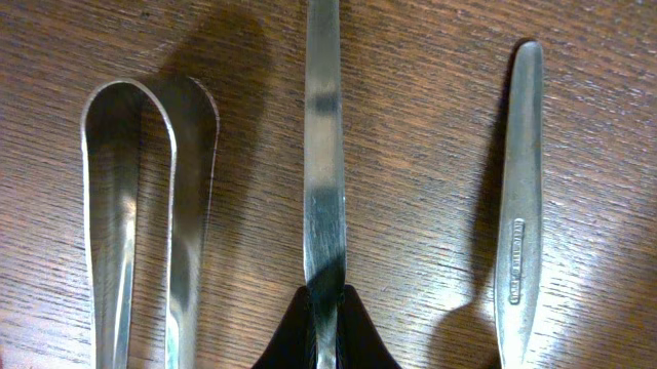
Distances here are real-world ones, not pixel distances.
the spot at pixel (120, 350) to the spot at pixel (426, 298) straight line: 10.6 centimetres
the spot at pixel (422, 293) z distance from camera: 10.1 centimetres
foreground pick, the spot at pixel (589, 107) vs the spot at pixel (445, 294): The spot at pixel (589, 107)
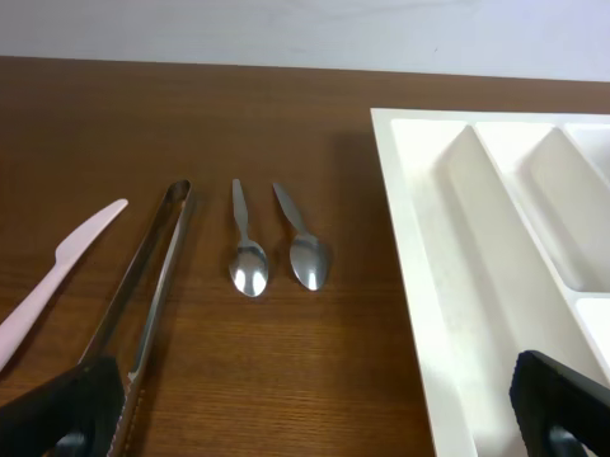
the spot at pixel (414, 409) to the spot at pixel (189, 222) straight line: 22.1 centimetres
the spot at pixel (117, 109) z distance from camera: 48.4 centimetres
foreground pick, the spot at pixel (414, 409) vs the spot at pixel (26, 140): The spot at pixel (414, 409)
